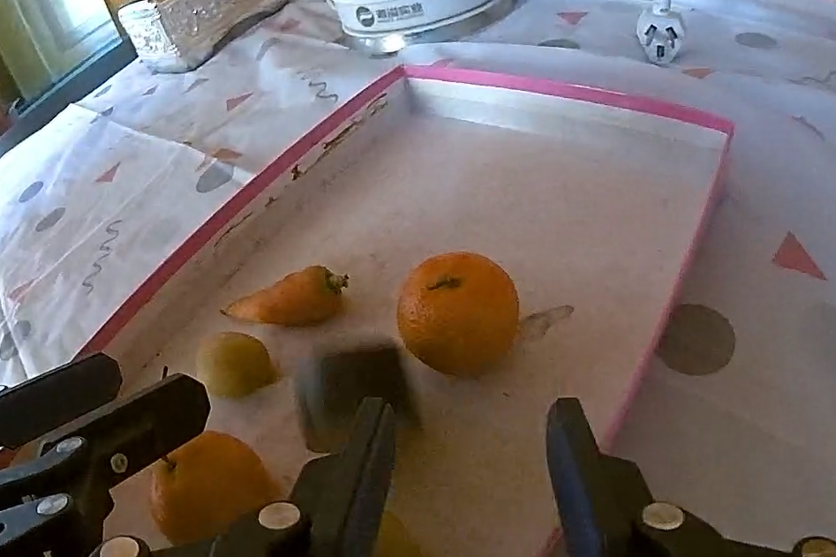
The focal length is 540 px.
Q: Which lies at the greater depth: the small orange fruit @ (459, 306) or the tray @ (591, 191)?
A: the tray
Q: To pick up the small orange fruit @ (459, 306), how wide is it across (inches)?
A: 1.5 inches
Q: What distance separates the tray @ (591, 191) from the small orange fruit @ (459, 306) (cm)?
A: 10.1 centimetres
